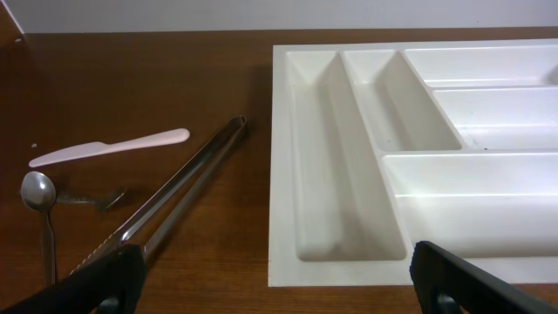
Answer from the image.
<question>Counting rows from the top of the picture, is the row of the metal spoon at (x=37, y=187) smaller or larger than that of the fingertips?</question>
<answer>smaller</answer>
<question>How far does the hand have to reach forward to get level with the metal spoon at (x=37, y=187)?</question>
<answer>0.16 m</answer>
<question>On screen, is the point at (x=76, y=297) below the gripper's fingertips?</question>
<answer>yes</answer>
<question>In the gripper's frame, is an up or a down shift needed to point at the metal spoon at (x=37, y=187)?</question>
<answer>down</answer>
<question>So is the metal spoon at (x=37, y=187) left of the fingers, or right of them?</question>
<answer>left</answer>
